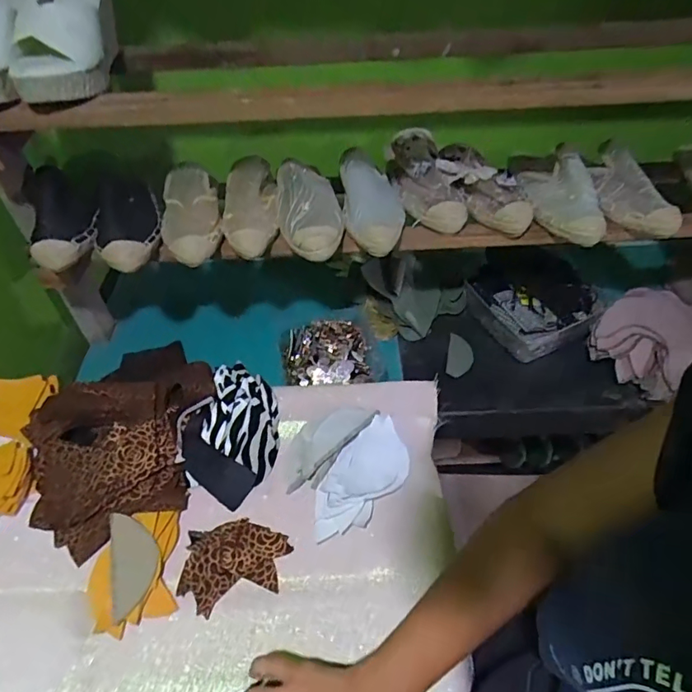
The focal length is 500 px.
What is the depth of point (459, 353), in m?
0.827
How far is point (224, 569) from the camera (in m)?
0.513
